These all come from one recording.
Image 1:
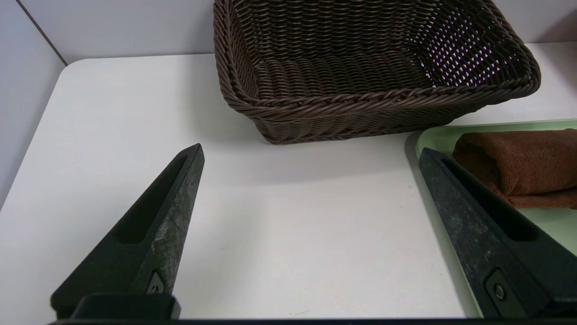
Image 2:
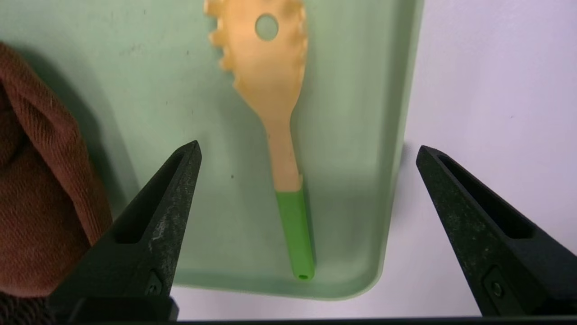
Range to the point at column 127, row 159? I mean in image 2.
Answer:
Approximately 0.167 m
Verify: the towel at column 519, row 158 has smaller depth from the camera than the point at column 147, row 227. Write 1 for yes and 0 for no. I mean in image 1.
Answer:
0
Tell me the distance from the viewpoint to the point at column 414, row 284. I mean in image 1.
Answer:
Approximately 0.257 m
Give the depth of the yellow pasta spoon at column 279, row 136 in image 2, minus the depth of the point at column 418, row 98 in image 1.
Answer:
-0.111 m
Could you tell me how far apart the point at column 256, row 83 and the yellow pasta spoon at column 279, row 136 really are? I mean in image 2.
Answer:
Approximately 0.025 m
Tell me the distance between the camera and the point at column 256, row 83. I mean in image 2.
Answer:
Approximately 0.118 m
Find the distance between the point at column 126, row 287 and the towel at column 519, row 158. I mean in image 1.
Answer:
Approximately 0.314 m
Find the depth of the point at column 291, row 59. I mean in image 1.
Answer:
Approximately 0.391 m
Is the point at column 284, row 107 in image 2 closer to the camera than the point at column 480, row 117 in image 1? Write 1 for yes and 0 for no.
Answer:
1
